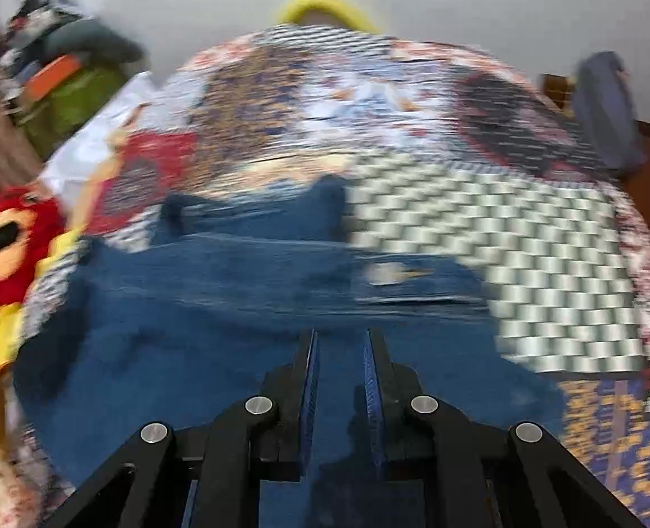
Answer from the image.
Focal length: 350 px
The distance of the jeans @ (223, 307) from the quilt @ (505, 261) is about 8.5 in.
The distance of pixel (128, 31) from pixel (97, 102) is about 14.4 in.
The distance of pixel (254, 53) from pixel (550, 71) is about 47.2 in.
